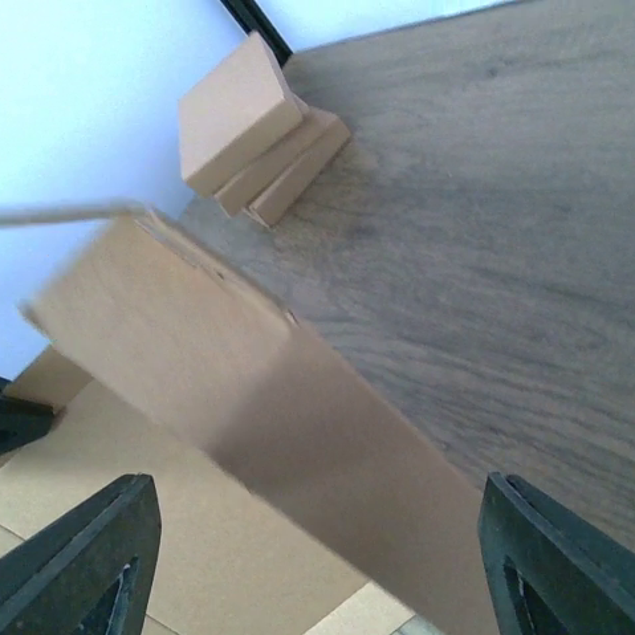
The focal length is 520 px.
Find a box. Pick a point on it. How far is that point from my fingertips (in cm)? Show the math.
Where the fingertips would meet: at (320, 504), depth ≈ 9.5 cm
Box: at (241, 106), depth ≈ 52.4 cm
Forward = object depth − fingertip depth = 52.4 − 9.5 = 42.9 cm
Right of the fingertips ≈ -7.3 cm
Down from the fingertips ≈ -24.9 cm
Straight-line distance = √(forward² + right² + down²) = √(42.9² + (-7.3)² + (-24.9)²) = 50.1 cm
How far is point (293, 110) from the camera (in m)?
0.489
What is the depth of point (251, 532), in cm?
26.8
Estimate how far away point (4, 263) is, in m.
0.647
